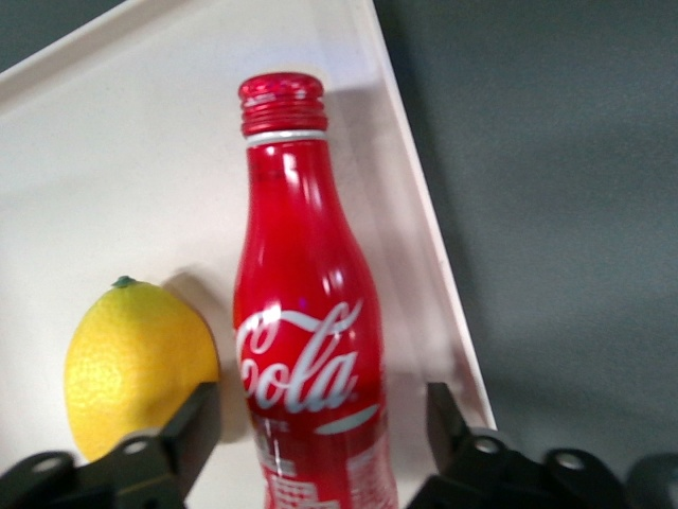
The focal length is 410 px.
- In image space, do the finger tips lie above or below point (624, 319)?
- below
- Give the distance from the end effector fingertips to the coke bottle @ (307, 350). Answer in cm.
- 3.9 centimeters
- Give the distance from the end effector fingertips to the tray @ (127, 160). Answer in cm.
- 13.4 centimeters
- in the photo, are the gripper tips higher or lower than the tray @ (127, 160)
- lower
